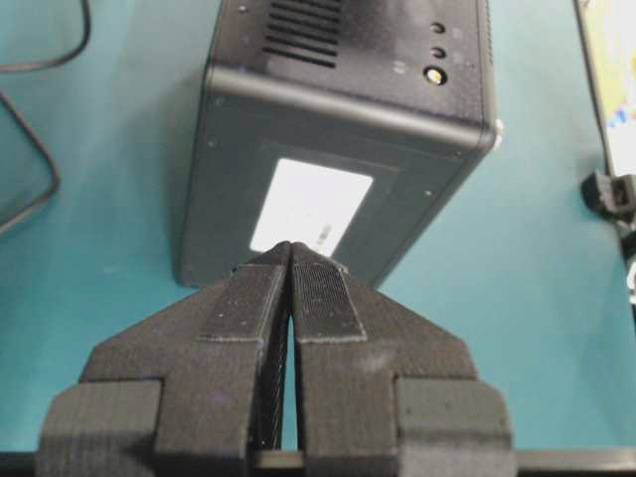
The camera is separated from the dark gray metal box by 0.250 metres.
